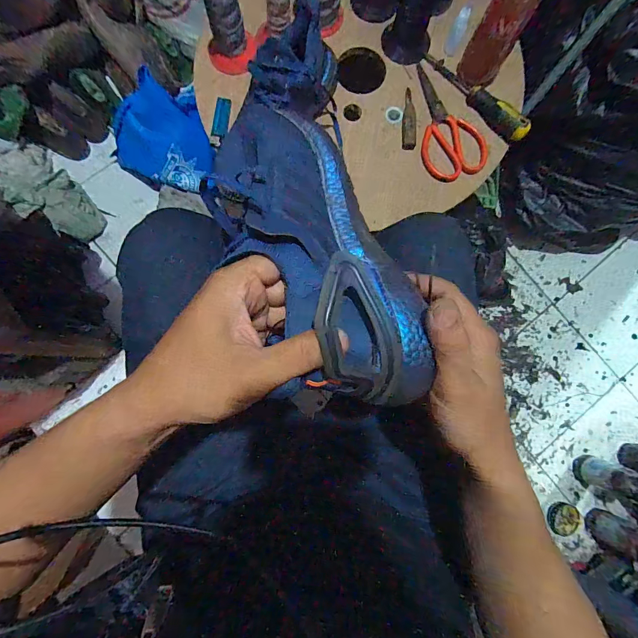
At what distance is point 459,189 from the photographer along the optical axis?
22.56 inches

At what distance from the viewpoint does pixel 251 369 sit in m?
0.190

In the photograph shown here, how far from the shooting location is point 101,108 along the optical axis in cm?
88.8

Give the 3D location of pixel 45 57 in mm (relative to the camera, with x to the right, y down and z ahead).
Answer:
(-609, -584, 791)

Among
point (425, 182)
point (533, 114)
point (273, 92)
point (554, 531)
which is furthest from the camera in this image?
point (554, 531)

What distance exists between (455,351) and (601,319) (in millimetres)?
946

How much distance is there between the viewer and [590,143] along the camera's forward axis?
2.200 ft

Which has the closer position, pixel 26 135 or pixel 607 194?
pixel 607 194

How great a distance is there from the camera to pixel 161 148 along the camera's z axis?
2.639 ft

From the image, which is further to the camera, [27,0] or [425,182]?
[27,0]

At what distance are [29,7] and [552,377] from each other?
1.432 metres

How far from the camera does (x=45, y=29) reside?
0.765 metres

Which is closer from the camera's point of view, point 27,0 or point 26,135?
point 27,0

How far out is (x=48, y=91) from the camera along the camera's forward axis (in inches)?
32.32

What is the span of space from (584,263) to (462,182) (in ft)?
1.873

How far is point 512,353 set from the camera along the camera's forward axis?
2.897 feet

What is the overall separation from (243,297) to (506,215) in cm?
83.9

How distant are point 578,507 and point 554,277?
1.867 ft

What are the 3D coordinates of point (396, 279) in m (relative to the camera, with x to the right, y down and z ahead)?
(0.054, -0.027, 0.241)

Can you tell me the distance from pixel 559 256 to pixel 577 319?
0.560 ft

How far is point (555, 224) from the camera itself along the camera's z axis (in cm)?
80.0

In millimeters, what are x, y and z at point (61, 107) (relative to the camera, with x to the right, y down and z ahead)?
(-616, -507, 847)

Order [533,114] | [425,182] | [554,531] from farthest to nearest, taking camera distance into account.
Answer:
[554,531]
[533,114]
[425,182]
